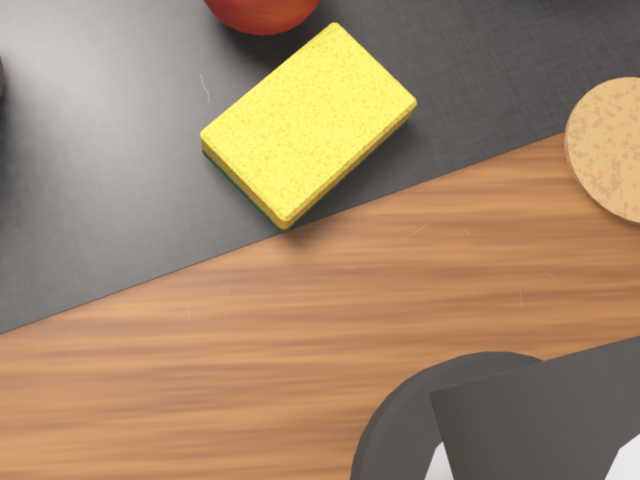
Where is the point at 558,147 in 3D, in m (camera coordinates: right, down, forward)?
(0.130, -0.050, 0.416)

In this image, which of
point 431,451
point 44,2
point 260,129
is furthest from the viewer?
point 44,2

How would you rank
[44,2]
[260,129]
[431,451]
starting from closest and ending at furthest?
[431,451], [260,129], [44,2]

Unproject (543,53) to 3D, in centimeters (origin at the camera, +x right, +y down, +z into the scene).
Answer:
(12.5, -10.5, 42.8)

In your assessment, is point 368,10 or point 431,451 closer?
point 431,451

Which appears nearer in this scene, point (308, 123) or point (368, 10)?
point (308, 123)

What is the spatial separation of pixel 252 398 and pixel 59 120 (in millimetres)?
170

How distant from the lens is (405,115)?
0.385 meters

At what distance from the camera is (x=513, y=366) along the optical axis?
34.6 centimetres

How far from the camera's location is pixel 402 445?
0.331m

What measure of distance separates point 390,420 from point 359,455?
0.025 m

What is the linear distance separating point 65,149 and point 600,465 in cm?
29.5

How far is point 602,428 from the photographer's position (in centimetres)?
18.5

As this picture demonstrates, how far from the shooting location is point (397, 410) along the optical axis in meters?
0.335

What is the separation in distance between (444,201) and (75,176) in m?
0.188

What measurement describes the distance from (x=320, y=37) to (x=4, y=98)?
162mm

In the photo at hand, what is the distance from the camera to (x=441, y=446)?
1.073ft

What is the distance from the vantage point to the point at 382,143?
39.9cm

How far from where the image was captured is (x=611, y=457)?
18.4cm

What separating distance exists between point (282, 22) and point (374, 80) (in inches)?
2.12

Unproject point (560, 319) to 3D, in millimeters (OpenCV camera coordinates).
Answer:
(123, 41, 391)

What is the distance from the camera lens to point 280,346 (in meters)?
0.371

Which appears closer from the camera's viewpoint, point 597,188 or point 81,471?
point 81,471
